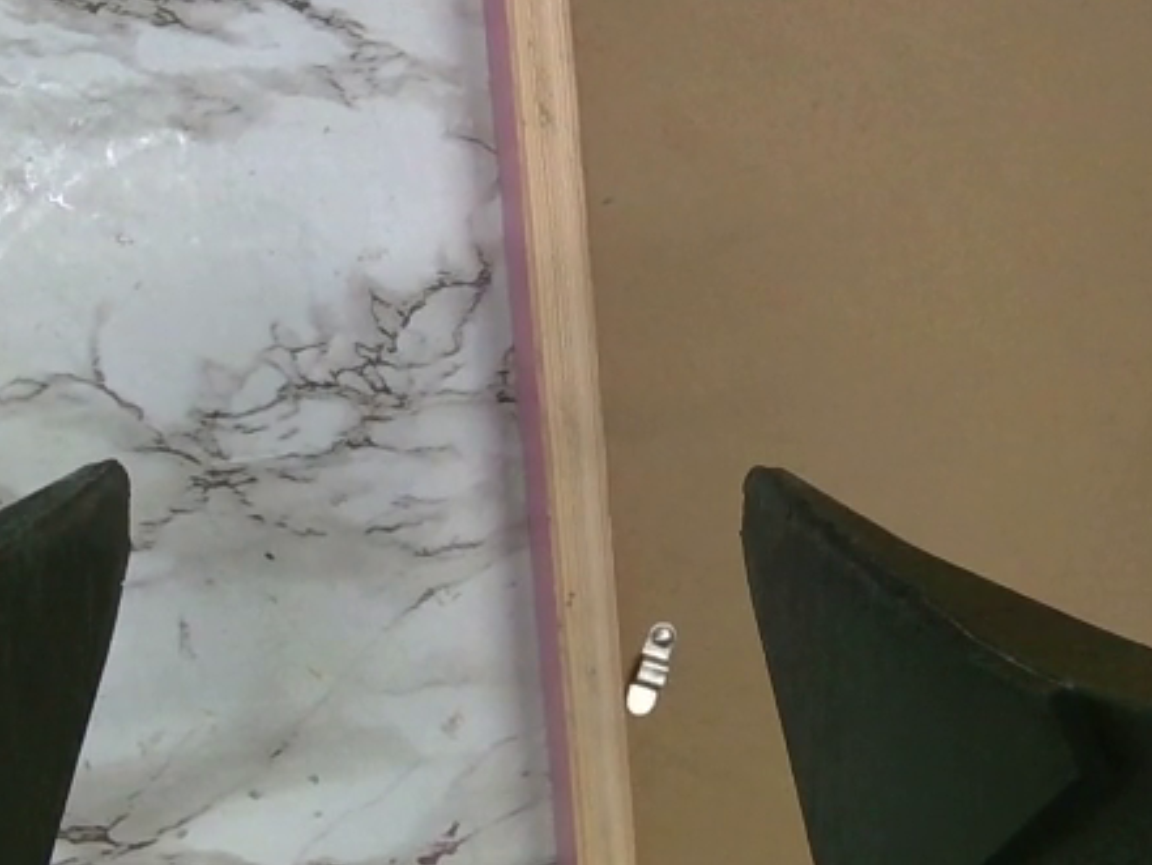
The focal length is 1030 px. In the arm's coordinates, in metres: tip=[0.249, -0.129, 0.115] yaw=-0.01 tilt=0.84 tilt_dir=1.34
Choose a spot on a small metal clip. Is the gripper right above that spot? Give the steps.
Small metal clip: at (649, 680)
Going straight down, the gripper lands at: (355, 412)
Offset right in the image: about 0.074 m
Offset up in the image: about -0.070 m
Image right, in the arm's axes = (cos(yaw), sin(yaw)) = (cos(-0.01), sin(-0.01)) = (1.000, -0.010)
Image up, in the arm's axes = (-sin(yaw), cos(yaw)) = (0.010, 1.000)
Move = offset right * image right + offset up * image up = 0.074 * (1.000, -0.010) + (-0.070) * (0.010, 1.000) = (0.073, -0.071) m
Target = tip + move = (0.249, -0.129) + (0.073, -0.071) = (0.322, -0.200) m
Length of the move = sqrt(0.073^2 + (-0.071)^2) = 0.102 m
Lined up (within 0.02 m)? 0.102 >= 0.02, so no
